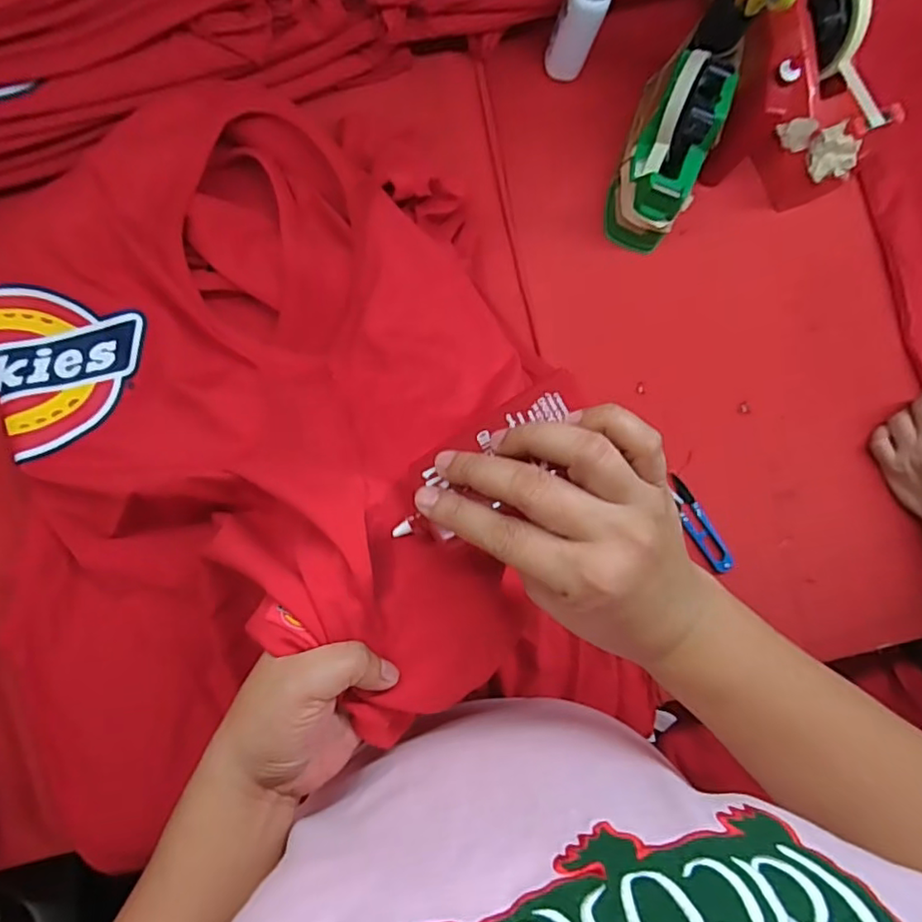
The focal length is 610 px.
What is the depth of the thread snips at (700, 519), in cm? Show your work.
Edge pixels: (670, 476), (729, 571)
Physical span ≈ 10.8 cm
Apparent span = sqrt((729 - 670)^2 + (571 - 476)^2) = 112 px
Distance from the camera = focal length * physical span / apparent span = 610 * 10.8 / 112 = 58.8 cm
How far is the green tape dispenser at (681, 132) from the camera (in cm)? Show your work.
Edge pixels: (709, 51), (624, 249)
Physical span ≈ 19.6 cm
Apparent span = sqrt((709 - 624)^2 + (249 - 51)^2) = 215 px
Distance from the camera = focal length * physical span / apparent span = 610 * 19.6 / 215 = 55.6 cm
